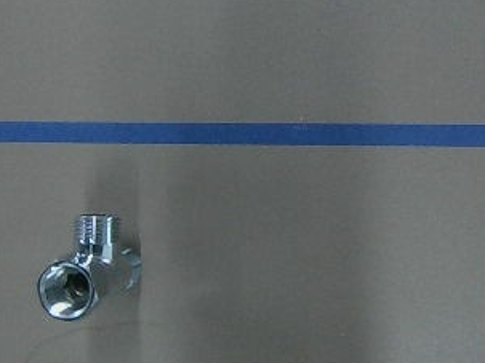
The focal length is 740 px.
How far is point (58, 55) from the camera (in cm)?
35.8
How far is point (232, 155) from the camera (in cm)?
34.9
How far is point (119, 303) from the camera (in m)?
0.35
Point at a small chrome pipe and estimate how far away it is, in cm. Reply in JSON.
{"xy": [104, 267], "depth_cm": 31.7}
